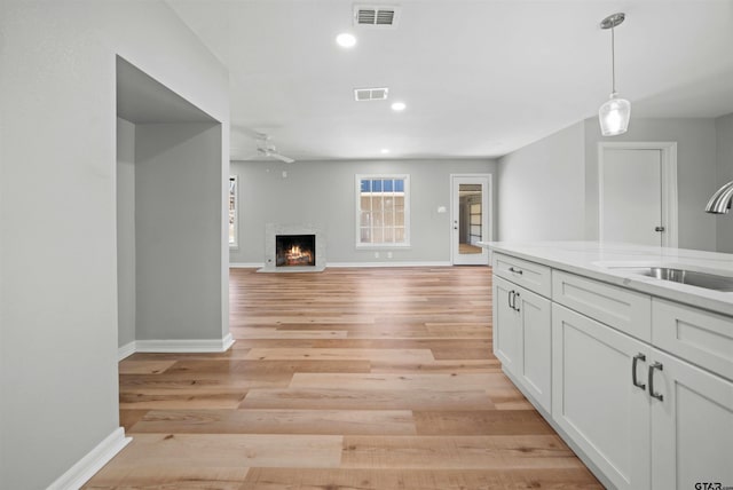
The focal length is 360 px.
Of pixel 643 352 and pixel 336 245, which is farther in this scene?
pixel 336 245

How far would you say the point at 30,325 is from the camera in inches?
48.1

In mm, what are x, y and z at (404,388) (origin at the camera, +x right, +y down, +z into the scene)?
(234, 878, 2205)

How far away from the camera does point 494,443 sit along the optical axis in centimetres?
165

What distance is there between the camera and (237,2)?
2186mm

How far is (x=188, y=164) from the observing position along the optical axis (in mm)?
2842

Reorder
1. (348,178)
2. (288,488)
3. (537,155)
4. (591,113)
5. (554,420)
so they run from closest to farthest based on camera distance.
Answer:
(288,488)
(554,420)
(591,113)
(537,155)
(348,178)

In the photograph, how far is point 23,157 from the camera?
1.19 m

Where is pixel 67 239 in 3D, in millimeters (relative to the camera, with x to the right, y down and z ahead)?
(-1140, -20, 1374)

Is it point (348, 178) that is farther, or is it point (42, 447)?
point (348, 178)

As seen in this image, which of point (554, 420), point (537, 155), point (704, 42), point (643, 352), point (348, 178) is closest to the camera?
point (643, 352)

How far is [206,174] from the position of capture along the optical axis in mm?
2834

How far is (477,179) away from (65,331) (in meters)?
7.90

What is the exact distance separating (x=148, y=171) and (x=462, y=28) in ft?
8.50

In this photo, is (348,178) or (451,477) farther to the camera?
(348,178)

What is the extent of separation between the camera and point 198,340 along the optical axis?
2883mm

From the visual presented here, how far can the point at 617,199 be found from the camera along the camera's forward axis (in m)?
5.00

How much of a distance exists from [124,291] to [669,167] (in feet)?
21.7

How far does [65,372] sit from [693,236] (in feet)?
22.1

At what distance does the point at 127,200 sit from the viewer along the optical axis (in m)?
2.81

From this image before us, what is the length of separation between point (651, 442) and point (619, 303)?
42cm

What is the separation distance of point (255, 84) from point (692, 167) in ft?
18.9

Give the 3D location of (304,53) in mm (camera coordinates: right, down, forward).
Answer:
(-494, -1518, 2855)
